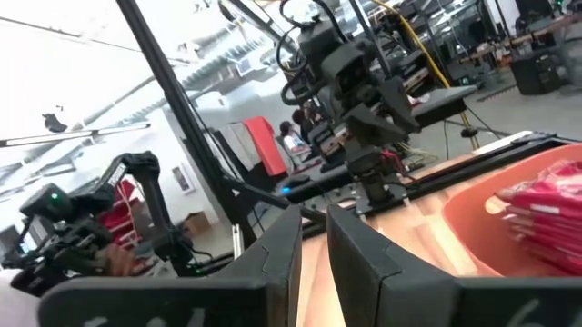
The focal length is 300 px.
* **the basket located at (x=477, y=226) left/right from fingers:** Right by 20 centimetres
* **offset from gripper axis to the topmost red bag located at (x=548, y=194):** Right by 22 centimetres, then down by 6 centimetres
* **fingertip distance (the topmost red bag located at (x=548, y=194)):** 26 centimetres
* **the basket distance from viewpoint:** 33 centimetres
